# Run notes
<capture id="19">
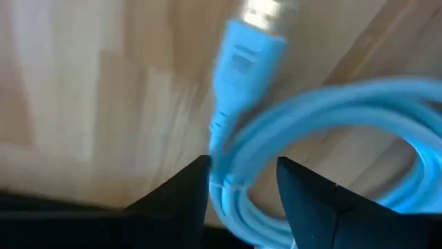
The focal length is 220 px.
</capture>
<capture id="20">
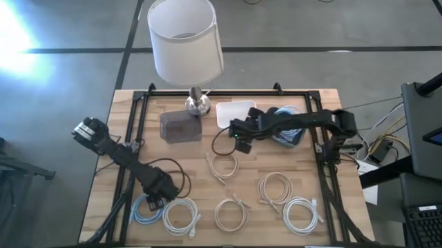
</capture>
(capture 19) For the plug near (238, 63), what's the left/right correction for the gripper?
0.4 centimeters left
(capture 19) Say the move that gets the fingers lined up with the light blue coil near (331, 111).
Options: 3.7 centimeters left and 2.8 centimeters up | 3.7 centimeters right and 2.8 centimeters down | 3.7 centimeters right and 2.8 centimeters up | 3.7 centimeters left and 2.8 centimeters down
3.7 centimeters right and 2.8 centimeters up
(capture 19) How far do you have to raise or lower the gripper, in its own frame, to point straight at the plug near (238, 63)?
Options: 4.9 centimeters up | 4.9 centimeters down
4.9 centimeters up
